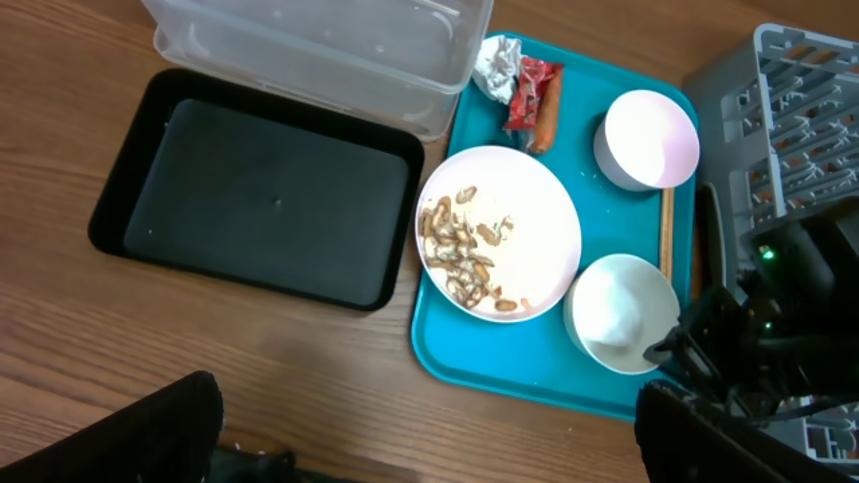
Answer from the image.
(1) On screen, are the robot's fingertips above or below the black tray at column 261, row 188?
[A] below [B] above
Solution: [A] below
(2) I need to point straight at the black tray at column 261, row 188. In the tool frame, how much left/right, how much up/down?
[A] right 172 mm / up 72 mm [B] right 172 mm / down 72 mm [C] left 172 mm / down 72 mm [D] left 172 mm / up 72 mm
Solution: [C] left 172 mm / down 72 mm
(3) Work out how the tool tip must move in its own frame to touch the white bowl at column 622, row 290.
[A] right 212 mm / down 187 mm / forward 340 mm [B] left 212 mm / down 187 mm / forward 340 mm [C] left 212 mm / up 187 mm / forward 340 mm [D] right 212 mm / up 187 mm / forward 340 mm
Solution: [A] right 212 mm / down 187 mm / forward 340 mm
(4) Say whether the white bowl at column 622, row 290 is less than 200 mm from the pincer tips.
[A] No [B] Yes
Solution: [A] No
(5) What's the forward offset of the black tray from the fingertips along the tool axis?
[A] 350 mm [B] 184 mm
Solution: [A] 350 mm
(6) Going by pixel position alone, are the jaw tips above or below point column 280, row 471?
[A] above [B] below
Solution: [A] above
